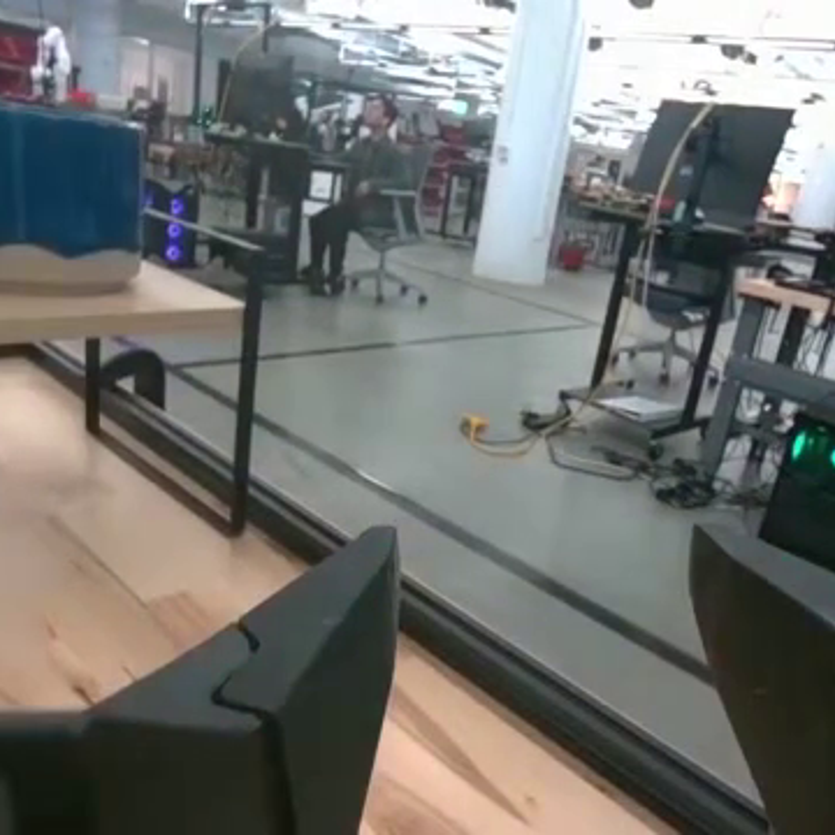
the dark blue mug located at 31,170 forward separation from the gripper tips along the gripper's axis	11 inches.
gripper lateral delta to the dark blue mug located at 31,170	Left: 9 inches.
